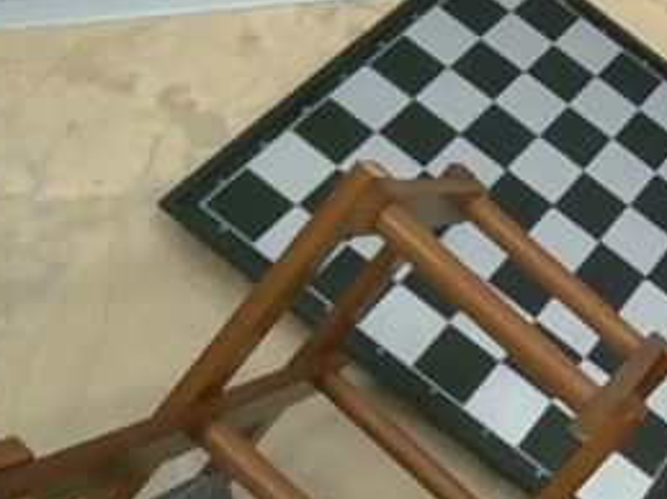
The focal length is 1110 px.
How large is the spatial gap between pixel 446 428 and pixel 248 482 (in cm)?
19.6

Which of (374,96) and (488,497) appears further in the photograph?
(374,96)

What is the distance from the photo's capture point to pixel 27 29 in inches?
27.52

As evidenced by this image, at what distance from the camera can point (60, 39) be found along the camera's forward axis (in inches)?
27.51

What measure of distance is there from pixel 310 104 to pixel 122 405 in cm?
20.5

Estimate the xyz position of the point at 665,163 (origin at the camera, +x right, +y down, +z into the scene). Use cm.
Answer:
(21.3, -5.7, 69.5)

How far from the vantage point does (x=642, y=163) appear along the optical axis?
0.692m

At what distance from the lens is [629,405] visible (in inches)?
14.08

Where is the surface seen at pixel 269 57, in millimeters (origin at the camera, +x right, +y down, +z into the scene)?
(-35, -116, 716)

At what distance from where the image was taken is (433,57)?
27.86 inches

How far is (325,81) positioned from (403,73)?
0.158 feet

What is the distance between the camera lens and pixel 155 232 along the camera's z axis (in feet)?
2.110

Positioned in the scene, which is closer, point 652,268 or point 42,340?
point 42,340

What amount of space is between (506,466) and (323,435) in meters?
0.097

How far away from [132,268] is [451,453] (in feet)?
0.640

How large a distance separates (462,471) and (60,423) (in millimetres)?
199

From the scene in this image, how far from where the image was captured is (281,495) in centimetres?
40.9

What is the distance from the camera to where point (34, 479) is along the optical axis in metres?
0.331

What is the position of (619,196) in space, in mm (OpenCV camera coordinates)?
(177, -34, 676)

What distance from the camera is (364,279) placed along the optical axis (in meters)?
0.496
